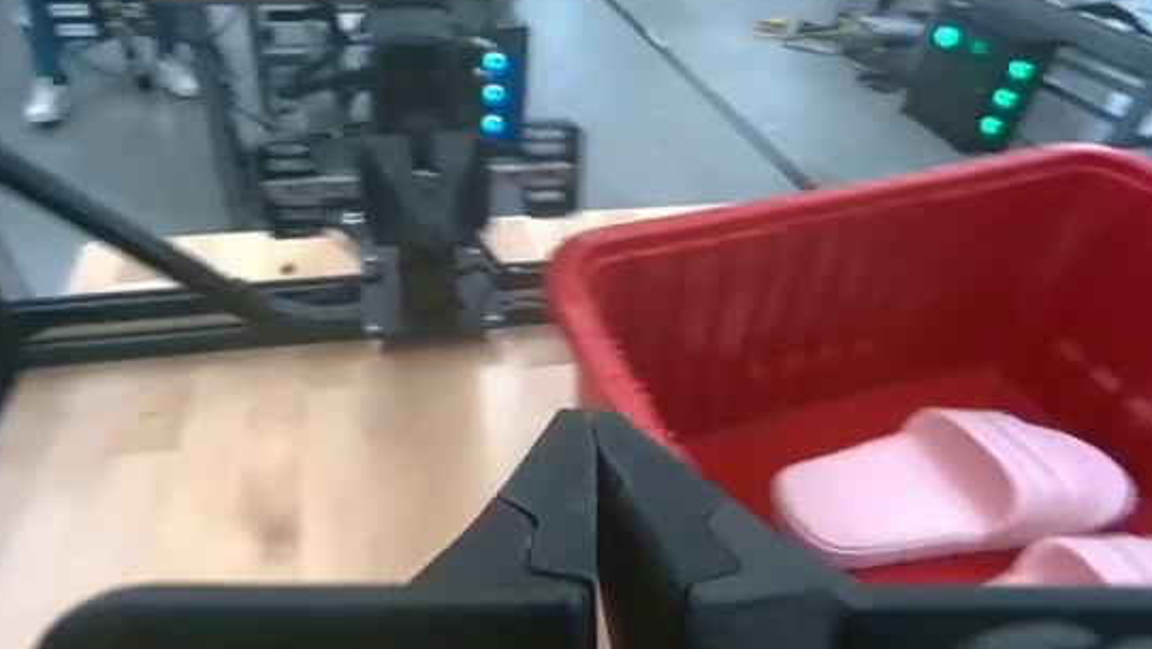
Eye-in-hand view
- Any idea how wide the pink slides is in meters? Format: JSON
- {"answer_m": 0.099}
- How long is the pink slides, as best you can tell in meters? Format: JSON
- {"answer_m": 0.248}
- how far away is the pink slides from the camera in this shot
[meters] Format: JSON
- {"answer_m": 0.490}
